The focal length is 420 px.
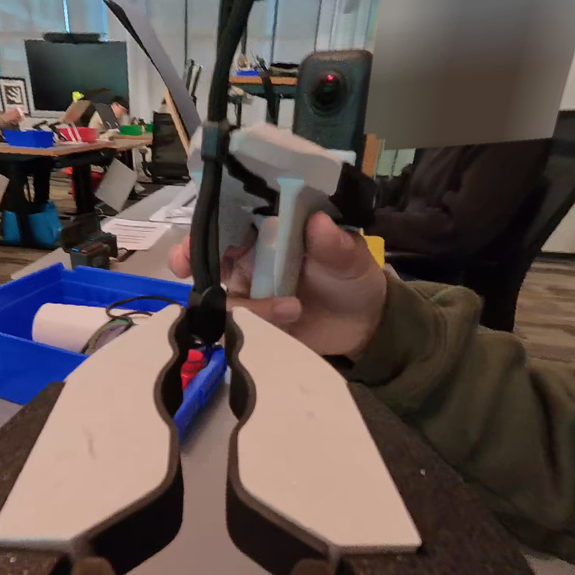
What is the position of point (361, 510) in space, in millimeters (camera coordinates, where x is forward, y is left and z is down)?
(66, -11, 36)

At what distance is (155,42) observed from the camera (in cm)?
121.6

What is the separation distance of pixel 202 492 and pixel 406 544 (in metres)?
0.34

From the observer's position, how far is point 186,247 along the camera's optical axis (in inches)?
7.65

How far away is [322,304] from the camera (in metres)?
0.26

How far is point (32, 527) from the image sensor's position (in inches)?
2.09

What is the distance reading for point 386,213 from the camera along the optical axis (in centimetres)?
108.2

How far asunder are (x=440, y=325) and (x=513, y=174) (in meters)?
0.85

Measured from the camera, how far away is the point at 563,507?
0.33 m

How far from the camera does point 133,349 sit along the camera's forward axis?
0.321 feet

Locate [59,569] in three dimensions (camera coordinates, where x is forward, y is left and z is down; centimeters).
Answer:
(5.0, 3.2, 4.0)

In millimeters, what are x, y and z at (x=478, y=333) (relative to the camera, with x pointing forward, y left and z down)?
(330, -131, 37)

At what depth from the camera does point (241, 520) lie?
0.219ft

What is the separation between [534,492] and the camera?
332 millimetres
